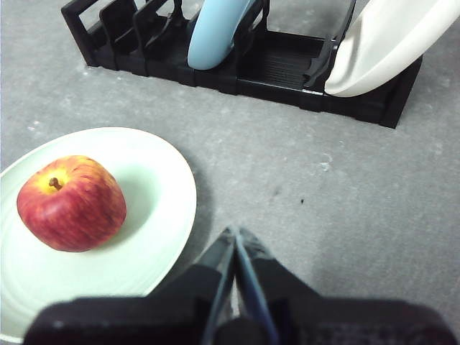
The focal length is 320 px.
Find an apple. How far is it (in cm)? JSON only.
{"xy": [70, 203], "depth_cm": 22.8}
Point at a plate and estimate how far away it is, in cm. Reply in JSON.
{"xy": [154, 216], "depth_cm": 28.9}
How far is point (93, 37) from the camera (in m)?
0.417
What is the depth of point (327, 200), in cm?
28.8
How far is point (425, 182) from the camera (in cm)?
29.1
